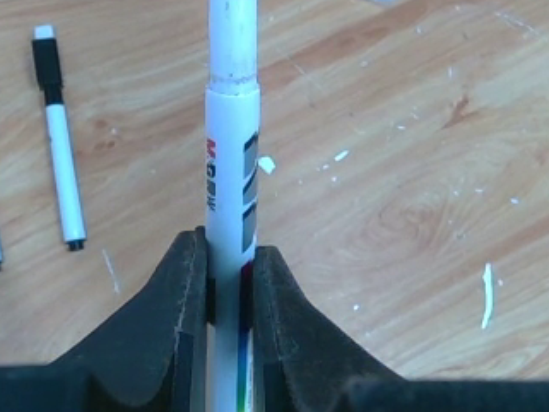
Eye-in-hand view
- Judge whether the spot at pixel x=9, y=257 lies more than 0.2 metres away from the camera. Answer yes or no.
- yes
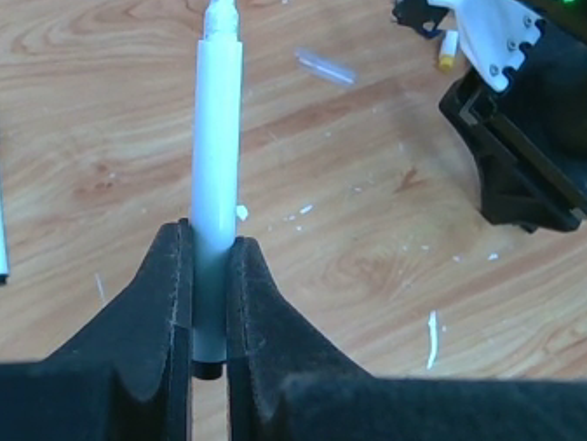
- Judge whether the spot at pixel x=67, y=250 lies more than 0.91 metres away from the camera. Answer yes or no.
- no
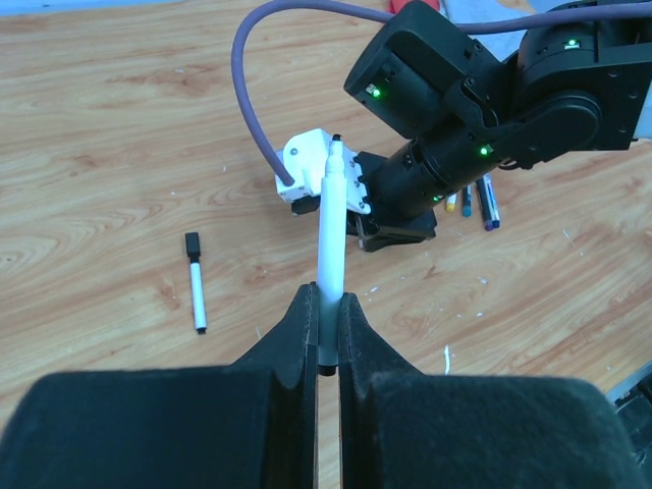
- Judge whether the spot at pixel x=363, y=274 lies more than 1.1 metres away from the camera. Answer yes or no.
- no
